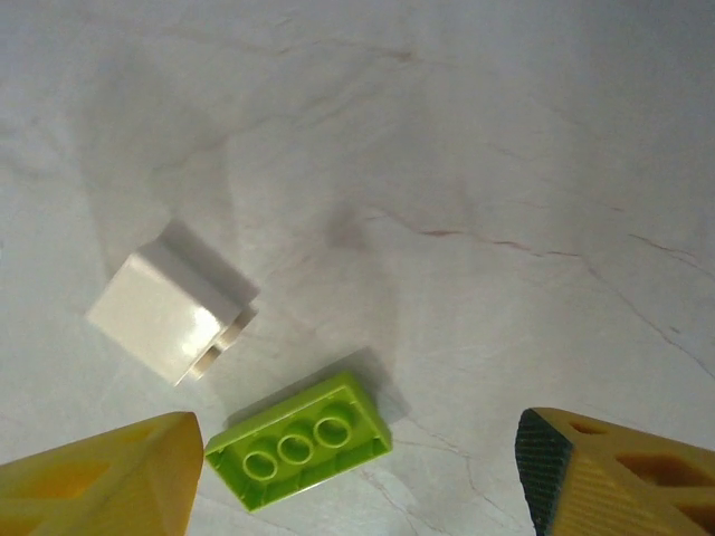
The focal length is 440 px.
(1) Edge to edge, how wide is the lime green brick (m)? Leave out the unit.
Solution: 0.033
